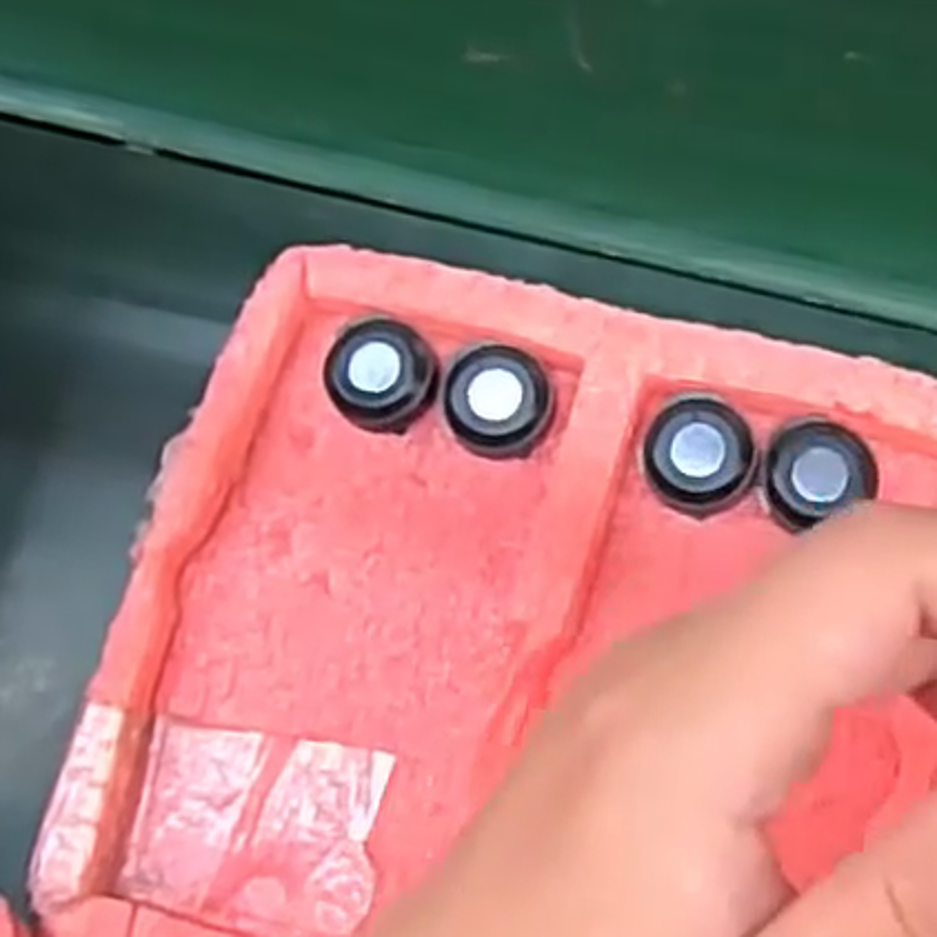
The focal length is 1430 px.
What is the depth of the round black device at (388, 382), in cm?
38.6
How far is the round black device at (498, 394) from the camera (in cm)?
38.2
